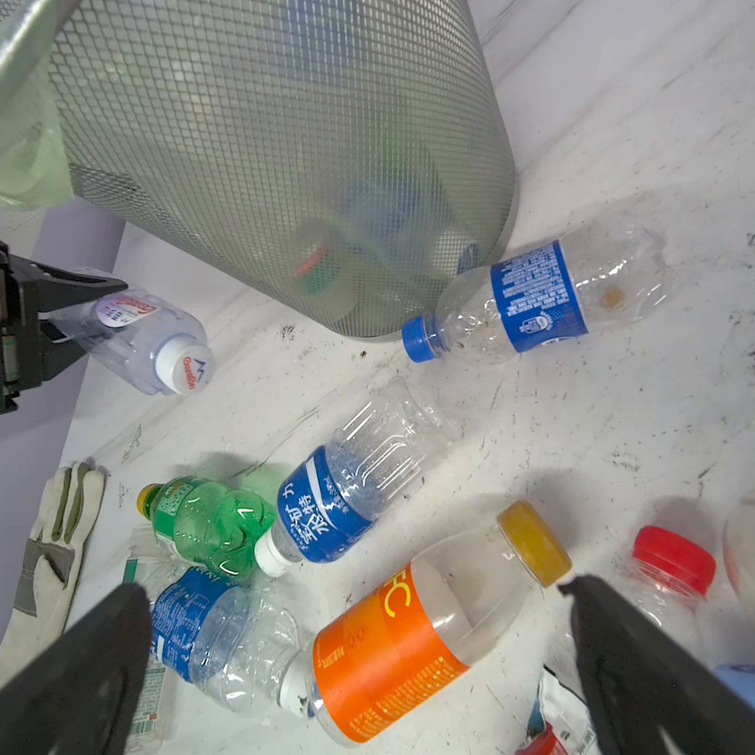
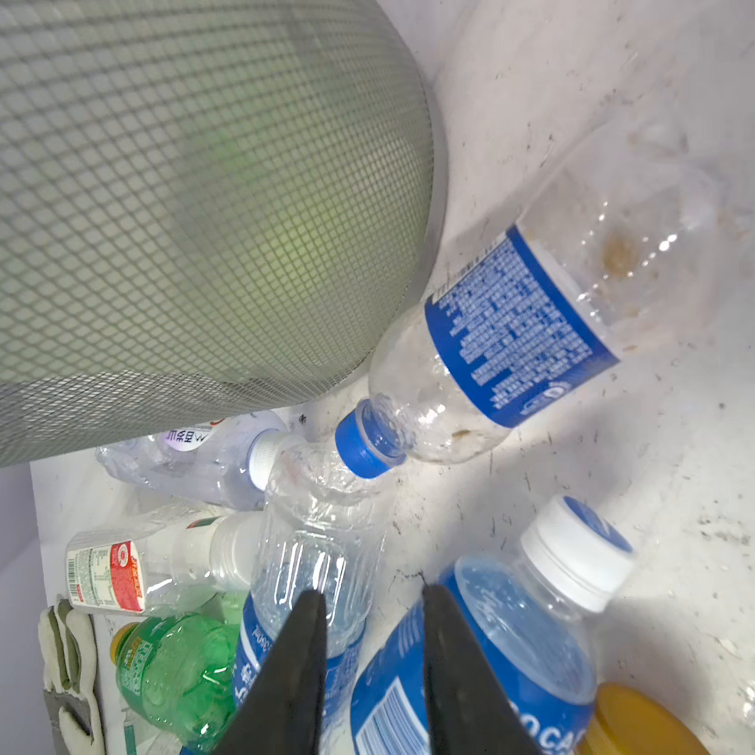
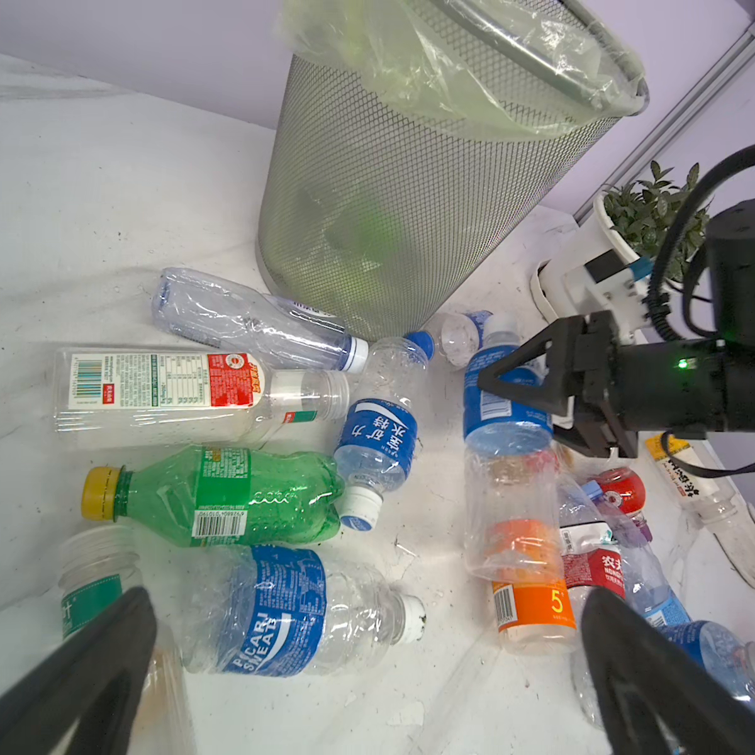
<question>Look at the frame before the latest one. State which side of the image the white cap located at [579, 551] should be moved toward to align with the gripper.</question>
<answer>left</answer>
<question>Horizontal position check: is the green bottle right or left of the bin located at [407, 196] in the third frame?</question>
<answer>left</answer>
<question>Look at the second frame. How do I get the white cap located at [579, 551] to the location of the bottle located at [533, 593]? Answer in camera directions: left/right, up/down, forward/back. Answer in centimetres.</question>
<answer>1.2 cm to the left, then 1.5 cm down, then 0.7 cm forward</answer>
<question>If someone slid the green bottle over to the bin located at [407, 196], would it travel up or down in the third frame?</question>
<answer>up</answer>
